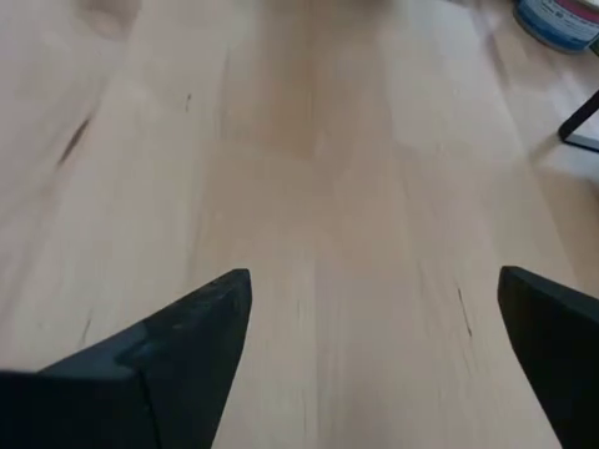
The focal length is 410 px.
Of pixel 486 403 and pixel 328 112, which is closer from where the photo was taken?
pixel 486 403

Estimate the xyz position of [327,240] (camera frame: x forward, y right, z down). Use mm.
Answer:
(171, 12, 7)

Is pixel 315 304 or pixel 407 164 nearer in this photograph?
pixel 315 304

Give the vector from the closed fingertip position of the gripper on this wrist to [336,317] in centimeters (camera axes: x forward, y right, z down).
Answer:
(4.5, -0.5, 1.7)

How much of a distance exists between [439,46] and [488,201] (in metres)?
0.142

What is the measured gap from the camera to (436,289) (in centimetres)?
17.1

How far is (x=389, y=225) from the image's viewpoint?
0.605 feet

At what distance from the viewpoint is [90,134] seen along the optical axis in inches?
6.62

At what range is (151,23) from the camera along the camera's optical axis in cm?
21.6

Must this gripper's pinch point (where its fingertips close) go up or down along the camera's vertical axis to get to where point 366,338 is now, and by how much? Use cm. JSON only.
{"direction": "down", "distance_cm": 2.5}

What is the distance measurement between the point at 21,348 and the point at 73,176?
0.064 meters

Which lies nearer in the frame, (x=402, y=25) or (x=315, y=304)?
(x=315, y=304)

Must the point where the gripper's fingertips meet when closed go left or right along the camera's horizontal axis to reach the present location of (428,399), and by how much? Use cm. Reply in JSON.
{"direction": "right", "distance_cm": 2.8}

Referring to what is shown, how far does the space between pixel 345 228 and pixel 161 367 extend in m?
0.120

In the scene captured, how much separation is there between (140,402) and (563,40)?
0.424 m

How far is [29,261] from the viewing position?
136 mm

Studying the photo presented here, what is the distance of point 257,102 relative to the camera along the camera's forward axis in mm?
205

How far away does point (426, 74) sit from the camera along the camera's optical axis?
0.866ft

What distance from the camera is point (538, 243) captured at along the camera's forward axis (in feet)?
0.672

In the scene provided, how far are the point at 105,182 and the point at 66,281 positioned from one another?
4.1 centimetres

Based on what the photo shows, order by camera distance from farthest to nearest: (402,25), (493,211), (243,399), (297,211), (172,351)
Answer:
(402,25), (493,211), (297,211), (243,399), (172,351)

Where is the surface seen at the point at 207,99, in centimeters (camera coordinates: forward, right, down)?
(19.6, -4.3, -6.0)

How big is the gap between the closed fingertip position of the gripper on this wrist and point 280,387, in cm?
5.0

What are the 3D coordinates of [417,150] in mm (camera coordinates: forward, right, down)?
(219, 65, -41)

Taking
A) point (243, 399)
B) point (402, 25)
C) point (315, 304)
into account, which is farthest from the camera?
point (402, 25)

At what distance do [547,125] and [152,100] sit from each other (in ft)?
0.843

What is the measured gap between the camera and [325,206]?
18.0cm
